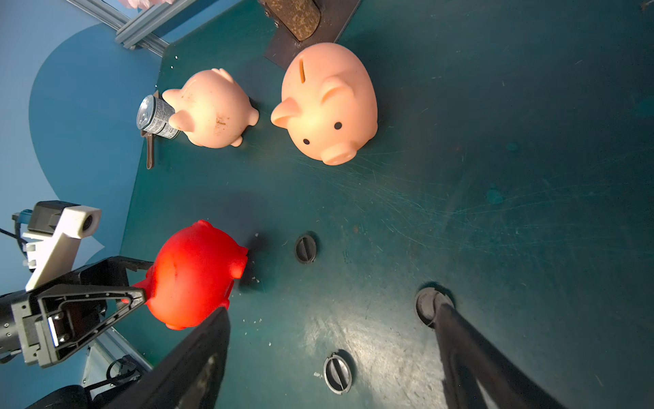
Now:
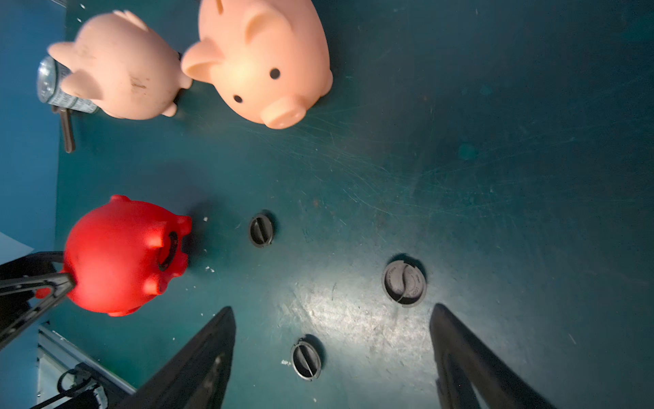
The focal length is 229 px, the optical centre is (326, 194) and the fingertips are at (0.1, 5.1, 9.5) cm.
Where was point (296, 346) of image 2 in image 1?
[329, 359]
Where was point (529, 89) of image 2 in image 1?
[550, 148]
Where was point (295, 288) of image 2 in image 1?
[332, 305]
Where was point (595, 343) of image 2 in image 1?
[623, 388]
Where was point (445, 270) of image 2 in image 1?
[474, 301]
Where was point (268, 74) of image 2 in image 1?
[333, 126]
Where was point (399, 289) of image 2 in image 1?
[430, 314]
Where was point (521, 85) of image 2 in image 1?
[543, 144]
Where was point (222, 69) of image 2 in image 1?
[298, 120]
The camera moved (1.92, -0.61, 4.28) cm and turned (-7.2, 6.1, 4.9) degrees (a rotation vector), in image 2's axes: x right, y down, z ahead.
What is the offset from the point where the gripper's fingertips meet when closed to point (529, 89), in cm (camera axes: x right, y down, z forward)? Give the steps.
Same point in image 1: (550, 148)
Lens distortion: small
Without the rotation = (550, 148) rotated by (7.2, -6.1, -4.9) degrees = (508, 106)
Shift in x = 508 - 529 = -21 px
Pixels from centre = 508 - 326 = 182 px
Depth = (focal length * move right - pixels from centre * move ahead) / shift = (229 * 1.92 - 182 * 4.28) / (-21) = (439.68 - 778.96) / (-21) = -339.28 / (-21) = 16.2 cm
Right of the camera ≈ 14.4 cm
Down from the camera ≈ -6.8 cm
From the fingertips = (right, down, depth) - fingertips = (14.4, -6.8, 16.2) - (0.1, 5.1, 9.5) = (14.3, -11.9, 6.7) cm
Would closing now pinch that exact spot? no
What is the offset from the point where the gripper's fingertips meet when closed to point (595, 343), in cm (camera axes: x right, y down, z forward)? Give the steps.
Same point in image 1: (623, 388)
Lens distortion: small
Without the rotation = (623, 388) rotated by (7.2, -6.1, -4.9) degrees = (558, 306)
Shift in x = 558 - 595 = -37 px
Pixels from centre = 558 - 326 = 232 px
Depth = (focal length * move right - pixels from centre * move ahead) / shift = (229 * 1.92 - 232 * 4.28) / (-37) = (439.68 - 992.96) / (-37) = -553.28 / (-37) = 15.0 cm
Right of the camera ≈ 17.6 cm
Down from the camera ≈ 9.2 cm
From the fingertips = (right, down, depth) - fingertips = (17.6, 9.2, 15.0) - (0.1, 5.1, 9.5) = (17.5, 4.1, 5.5) cm
Would closing now pinch that exact spot? no
